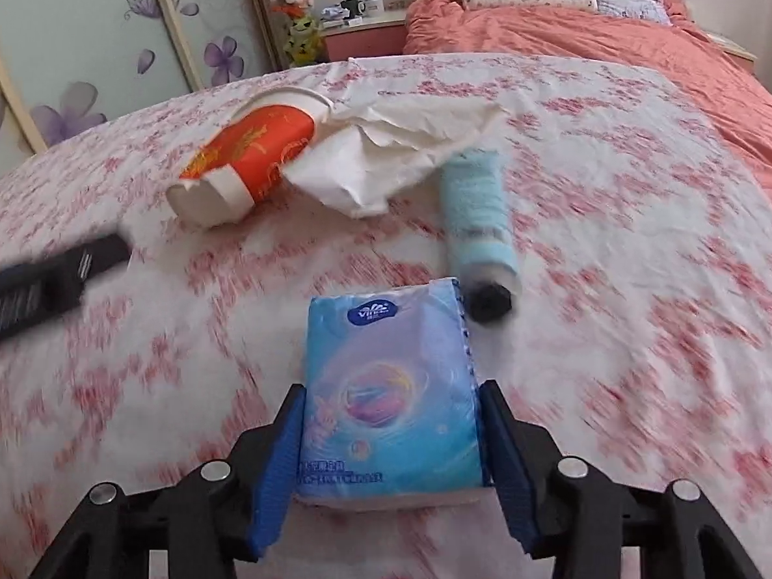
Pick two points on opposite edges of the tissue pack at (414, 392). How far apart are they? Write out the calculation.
Real size ≈ 4.7 cm
Opposite edges: (306, 402), (475, 388)
Size in the image = √((475 − 306)² + (402 − 388)²) = 170 px
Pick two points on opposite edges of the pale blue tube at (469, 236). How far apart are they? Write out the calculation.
Real size ≈ 2.6 cm
Opposite edges: (447, 240), (512, 230)
Size in the image = √((512 − 447)² + (240 − 230)²) = 66 px
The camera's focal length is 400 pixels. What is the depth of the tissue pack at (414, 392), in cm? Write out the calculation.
Distance = focal length × real size / size in the image = 400 × 4.7 / 170 = 11.1 cm
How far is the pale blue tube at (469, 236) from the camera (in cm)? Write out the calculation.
Distance = focal length × real size / size in the image = 400 × 2.6 / 66 = 15.8 cm
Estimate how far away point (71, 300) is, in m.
0.088
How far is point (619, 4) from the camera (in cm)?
131.8
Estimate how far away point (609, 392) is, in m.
0.121
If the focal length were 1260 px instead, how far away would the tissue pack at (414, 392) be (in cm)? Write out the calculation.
Distance = focal length × real size / size in the image = 1260 × 4.7 / 170 = 34.8 cm
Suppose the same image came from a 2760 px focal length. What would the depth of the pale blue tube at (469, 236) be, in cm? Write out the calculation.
Distance = focal length × real size / size in the image = 2760 × 2.6 / 66 = 108.7 cm
